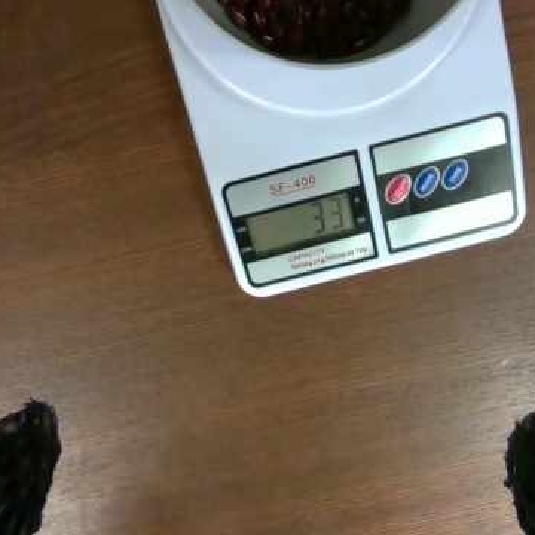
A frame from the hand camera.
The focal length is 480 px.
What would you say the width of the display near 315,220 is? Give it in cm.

1.9 centimetres

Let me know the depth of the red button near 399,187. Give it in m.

0.239 metres

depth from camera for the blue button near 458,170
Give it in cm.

23.8 centimetres

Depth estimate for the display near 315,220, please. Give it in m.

0.242 metres

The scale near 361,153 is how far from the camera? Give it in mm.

233 millimetres

